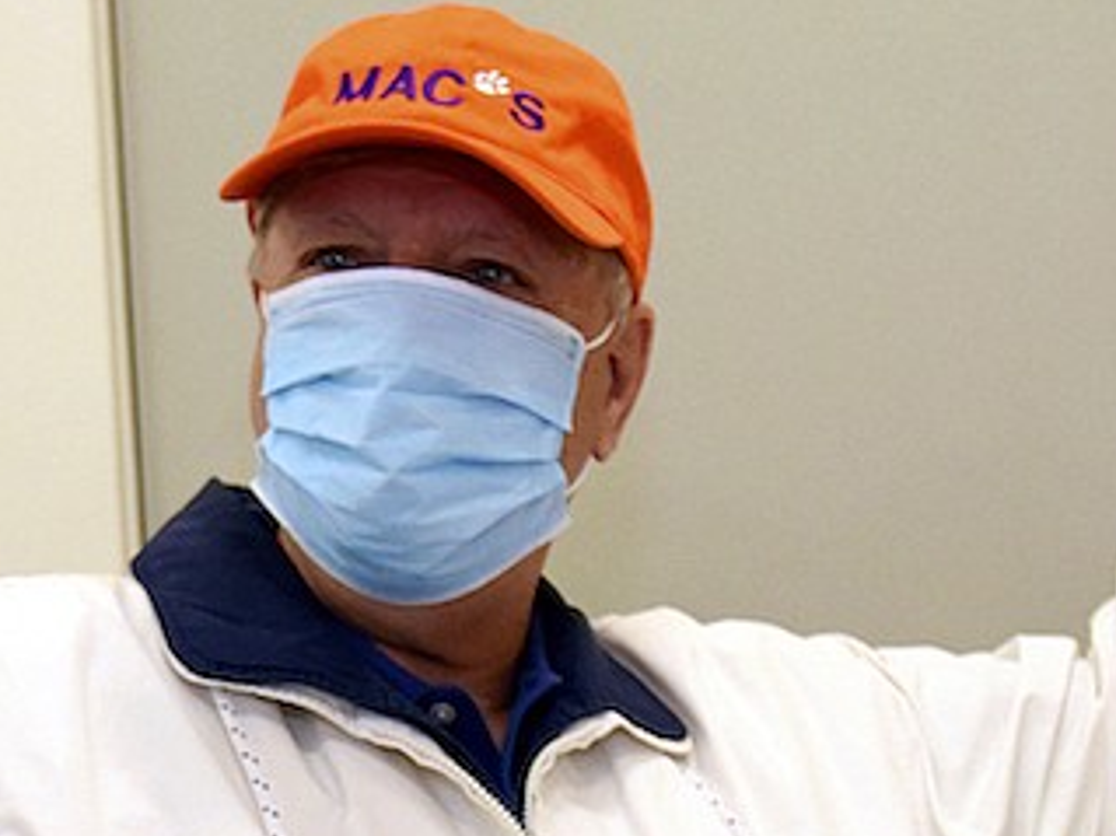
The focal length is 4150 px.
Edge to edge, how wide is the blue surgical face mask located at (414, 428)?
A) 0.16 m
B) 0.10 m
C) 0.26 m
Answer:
A) 0.16 m
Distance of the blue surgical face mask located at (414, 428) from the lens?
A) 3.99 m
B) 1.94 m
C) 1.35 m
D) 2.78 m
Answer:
B) 1.94 m
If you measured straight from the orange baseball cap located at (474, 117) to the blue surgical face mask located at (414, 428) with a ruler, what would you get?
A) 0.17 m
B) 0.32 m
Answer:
A) 0.17 m
